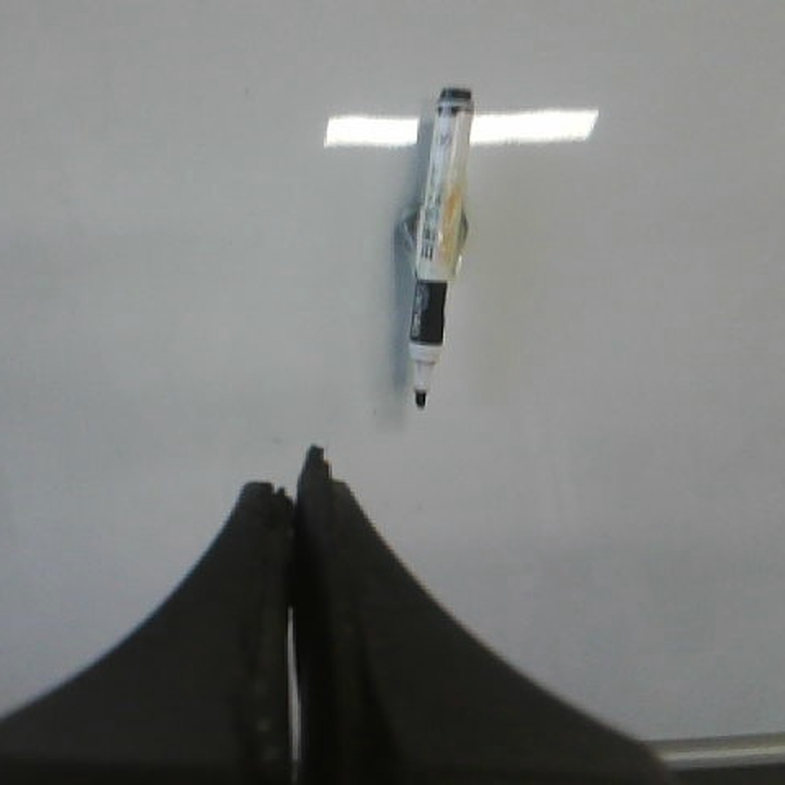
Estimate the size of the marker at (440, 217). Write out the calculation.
Real size ≈ 13.2 cm
Endpoints: (425, 400), (451, 89)
Apparent size = √((451 - 425)² + (400 - 89)²) = 312 px
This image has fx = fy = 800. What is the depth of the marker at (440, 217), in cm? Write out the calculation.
Depth = focal length · real size / apparent size = 800 · 13.2 / 312 = 33.8 cm
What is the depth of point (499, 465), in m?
0.387
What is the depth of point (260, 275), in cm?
36.4
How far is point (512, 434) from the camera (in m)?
0.383
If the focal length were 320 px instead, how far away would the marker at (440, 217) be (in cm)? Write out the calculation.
Depth = focal length · real size / apparent size = 320 · 13.2 / 312 = 13.5 cm
